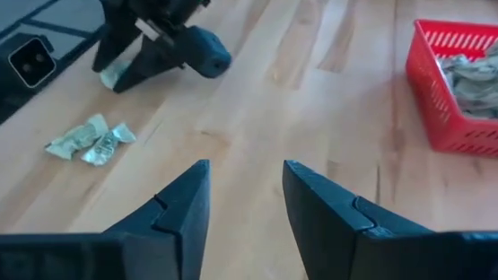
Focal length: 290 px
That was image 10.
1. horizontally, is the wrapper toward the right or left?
left
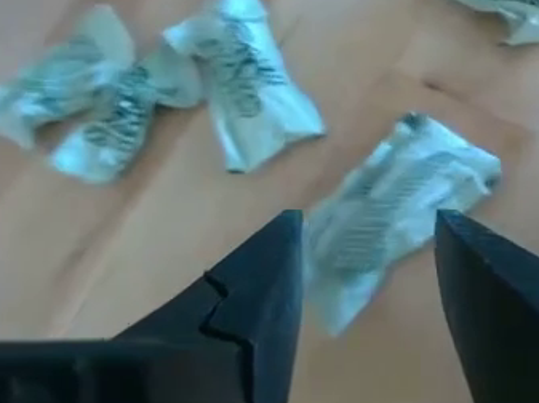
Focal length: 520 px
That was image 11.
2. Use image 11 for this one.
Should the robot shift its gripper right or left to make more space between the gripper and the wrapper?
left
